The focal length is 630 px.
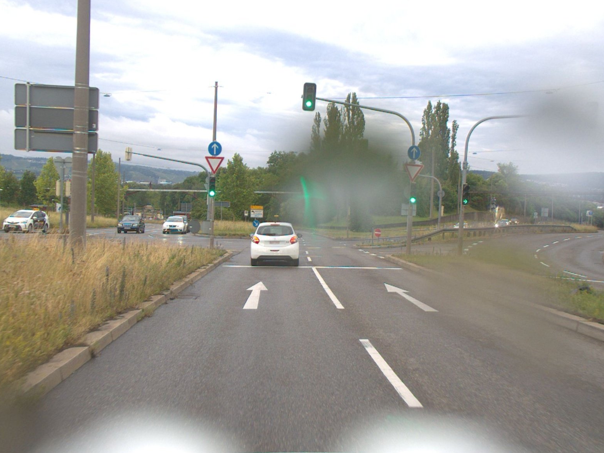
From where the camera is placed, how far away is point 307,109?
25.0 m

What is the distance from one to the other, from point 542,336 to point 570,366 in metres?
1.93

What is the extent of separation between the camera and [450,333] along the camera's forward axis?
8885mm

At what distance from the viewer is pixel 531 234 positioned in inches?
2328

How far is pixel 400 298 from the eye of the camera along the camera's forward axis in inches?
511

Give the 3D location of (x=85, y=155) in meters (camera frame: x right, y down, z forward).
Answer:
(-5.22, -1.63, 14.96)

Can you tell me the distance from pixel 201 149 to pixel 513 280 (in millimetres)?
15357

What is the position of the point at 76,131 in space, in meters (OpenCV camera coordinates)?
(-5.42, -2.18, 14.86)

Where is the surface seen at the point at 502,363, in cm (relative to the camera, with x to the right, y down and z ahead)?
(223, 145, 704)

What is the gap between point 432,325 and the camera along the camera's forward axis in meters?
9.54

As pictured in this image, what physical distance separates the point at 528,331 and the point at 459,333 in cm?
113

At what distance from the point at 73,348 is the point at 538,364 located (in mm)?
5109

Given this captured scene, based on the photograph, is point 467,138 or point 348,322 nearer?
point 348,322

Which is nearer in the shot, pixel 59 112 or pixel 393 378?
pixel 393 378

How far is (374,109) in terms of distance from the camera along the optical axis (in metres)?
26.0

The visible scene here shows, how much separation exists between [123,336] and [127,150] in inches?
1633

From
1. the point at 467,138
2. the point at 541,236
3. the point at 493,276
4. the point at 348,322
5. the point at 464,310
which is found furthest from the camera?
the point at 541,236

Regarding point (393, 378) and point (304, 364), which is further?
point (304, 364)

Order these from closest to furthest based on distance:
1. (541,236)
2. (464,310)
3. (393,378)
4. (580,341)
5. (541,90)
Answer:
1. (393,378)
2. (580,341)
3. (464,310)
4. (541,90)
5. (541,236)

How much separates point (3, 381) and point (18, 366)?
940 millimetres

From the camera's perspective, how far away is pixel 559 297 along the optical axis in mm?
12016

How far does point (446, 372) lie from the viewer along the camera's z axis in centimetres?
664

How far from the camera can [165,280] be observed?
499 inches
